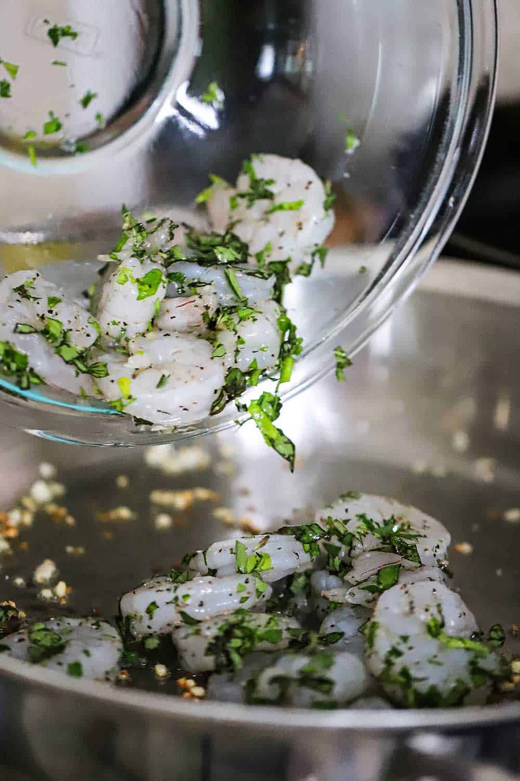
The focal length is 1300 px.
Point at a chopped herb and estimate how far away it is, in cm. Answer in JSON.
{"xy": [268, 426], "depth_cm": 42.4}
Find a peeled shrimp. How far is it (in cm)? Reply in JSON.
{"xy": [189, 601], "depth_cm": 39.2}
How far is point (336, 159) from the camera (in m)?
0.487
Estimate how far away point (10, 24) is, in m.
0.444
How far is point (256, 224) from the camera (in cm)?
47.1
